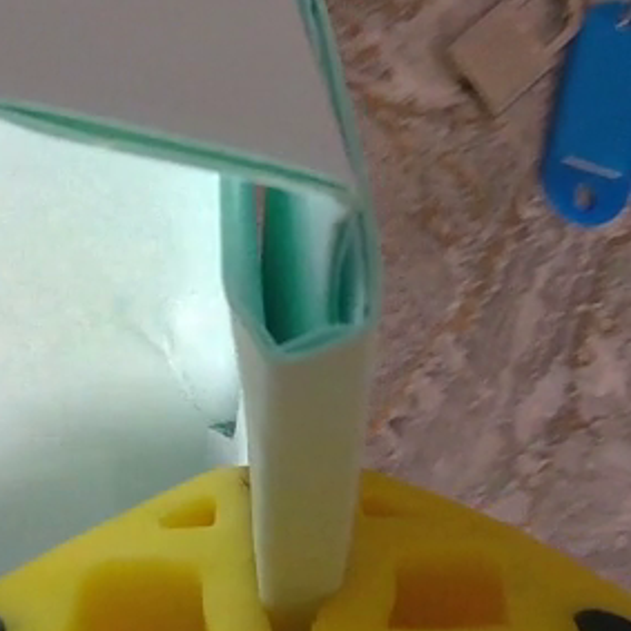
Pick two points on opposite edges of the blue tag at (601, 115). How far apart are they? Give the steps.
Physical size ~ 4.9 cm
Endpoints: (579, 224), (626, 2)
Apparent size = sqrt((626 - 579)**2 + (224 - 2)**2) = 227 px
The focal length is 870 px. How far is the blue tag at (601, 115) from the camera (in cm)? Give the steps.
Depth = focal length * physical size / apparent size = 870 * 4.9 / 227 = 18.8 cm
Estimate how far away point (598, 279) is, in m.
0.185
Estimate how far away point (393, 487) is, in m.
0.087
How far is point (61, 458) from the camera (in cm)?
12.8
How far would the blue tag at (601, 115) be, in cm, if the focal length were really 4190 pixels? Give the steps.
Depth = focal length * physical size / apparent size = 4190 * 4.9 / 227 = 90.4 cm
